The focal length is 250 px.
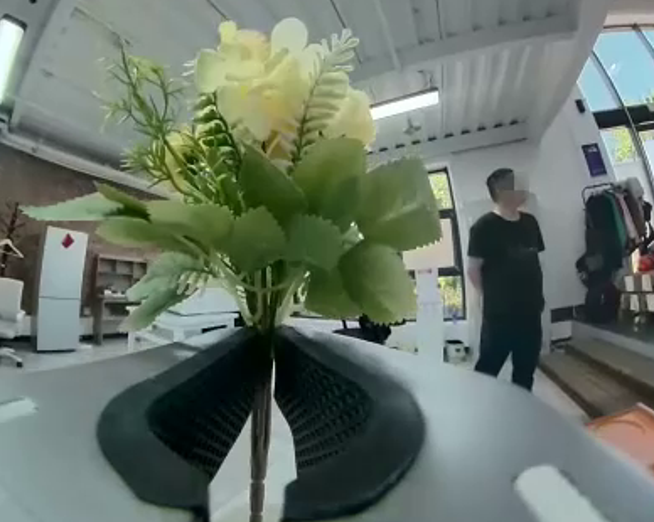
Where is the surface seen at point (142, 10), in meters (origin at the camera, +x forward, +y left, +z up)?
(0.898, 1.206, 1.696)

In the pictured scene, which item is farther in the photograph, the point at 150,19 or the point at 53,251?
the point at 53,251

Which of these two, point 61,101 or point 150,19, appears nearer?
point 150,19

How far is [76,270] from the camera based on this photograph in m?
2.156

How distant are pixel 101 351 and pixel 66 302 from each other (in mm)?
796

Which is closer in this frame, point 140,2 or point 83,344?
point 140,2

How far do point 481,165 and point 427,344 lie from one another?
95.07 inches

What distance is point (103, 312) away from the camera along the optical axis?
106.97 inches

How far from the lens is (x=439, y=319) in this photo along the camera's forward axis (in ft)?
9.680

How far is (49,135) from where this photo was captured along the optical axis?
1.880 metres

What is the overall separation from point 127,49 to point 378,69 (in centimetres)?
211.8

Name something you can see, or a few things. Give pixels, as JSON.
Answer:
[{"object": "flowers", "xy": [272, 152]}]

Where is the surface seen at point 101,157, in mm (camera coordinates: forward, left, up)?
(2747, 3482, 1488)

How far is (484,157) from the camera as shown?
3.216 m

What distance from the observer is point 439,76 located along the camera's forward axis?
2065mm

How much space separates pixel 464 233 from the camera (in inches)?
133.43

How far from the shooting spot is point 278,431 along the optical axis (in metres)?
1.726

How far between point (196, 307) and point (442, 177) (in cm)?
361.1
